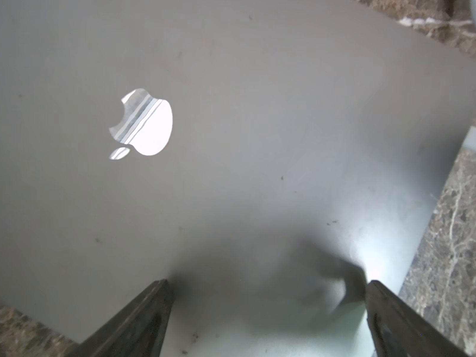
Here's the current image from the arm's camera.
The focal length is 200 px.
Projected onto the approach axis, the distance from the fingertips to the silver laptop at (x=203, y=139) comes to 4 cm.
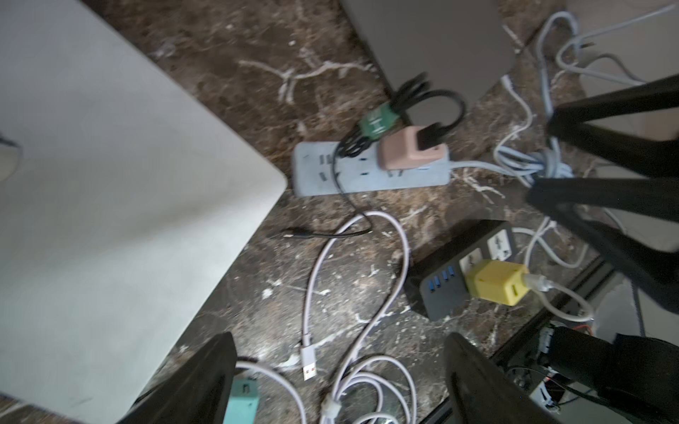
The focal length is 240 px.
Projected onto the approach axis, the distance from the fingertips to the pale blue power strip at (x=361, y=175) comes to 15 cm.
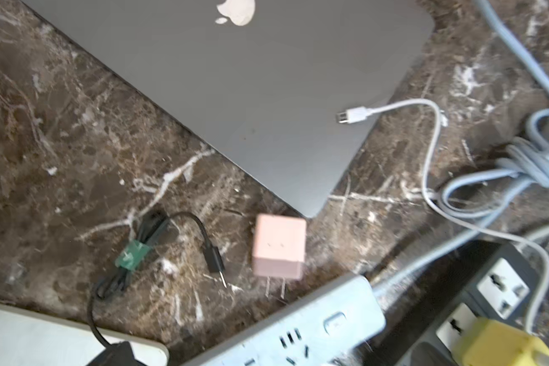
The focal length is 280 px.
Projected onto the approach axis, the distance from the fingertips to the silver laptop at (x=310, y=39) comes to 22 cm.
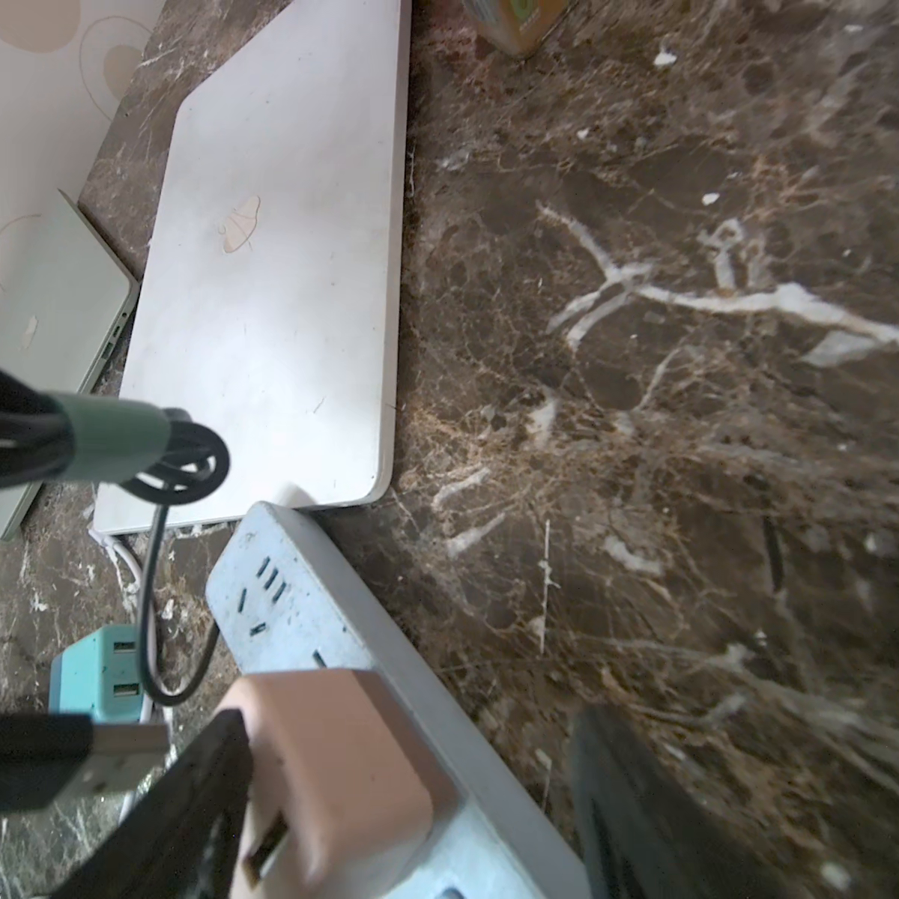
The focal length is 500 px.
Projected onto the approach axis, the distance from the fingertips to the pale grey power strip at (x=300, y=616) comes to 6 cm.
